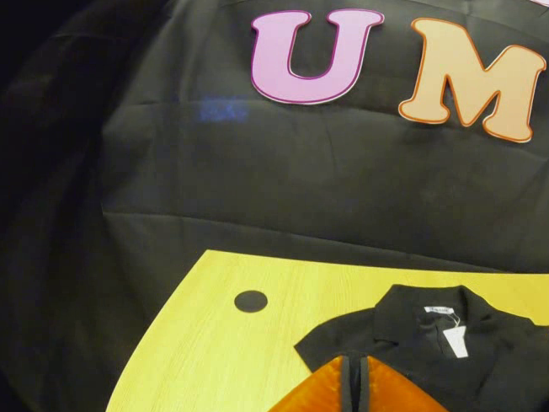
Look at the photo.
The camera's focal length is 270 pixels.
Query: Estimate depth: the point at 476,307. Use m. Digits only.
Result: 0.288
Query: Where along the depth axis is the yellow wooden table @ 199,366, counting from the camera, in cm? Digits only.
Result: 26.9
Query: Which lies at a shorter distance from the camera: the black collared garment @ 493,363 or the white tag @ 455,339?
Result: black collared garment
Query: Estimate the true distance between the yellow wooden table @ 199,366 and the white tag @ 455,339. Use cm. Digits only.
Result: 34.9
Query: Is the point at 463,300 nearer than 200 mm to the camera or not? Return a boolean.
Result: False
